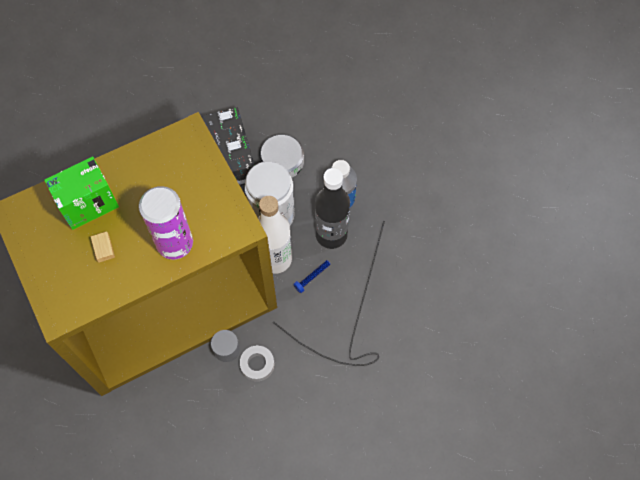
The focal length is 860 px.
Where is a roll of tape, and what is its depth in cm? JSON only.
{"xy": [249, 356], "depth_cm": 148.3}
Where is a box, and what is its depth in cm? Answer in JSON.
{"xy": [231, 141], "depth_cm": 159.9}
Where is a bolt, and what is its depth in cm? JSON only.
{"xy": [310, 277], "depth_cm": 154.3}
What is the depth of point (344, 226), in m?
1.51
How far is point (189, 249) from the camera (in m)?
1.22
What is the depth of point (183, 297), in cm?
152.6
